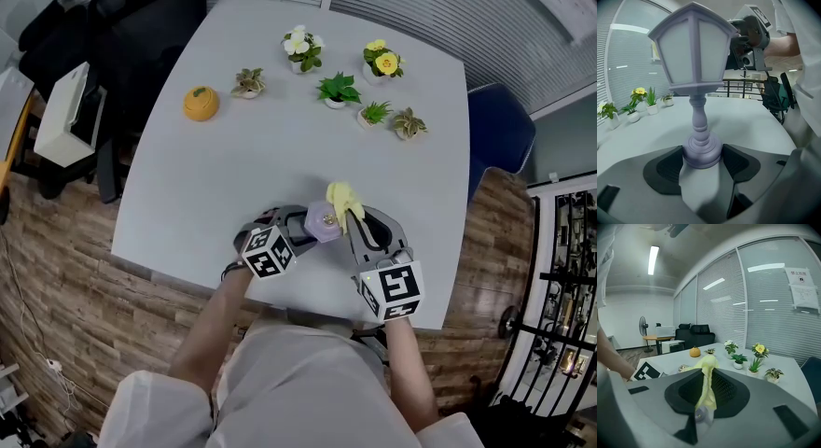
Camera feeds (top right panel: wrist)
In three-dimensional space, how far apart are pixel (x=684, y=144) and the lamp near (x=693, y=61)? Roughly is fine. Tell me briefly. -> Pixel (x=684, y=144) and the lamp near (x=693, y=61) sit about 11 cm from each other.
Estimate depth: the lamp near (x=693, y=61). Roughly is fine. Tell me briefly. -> The depth of the lamp near (x=693, y=61) is 4 cm.
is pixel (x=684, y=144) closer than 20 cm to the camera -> Yes
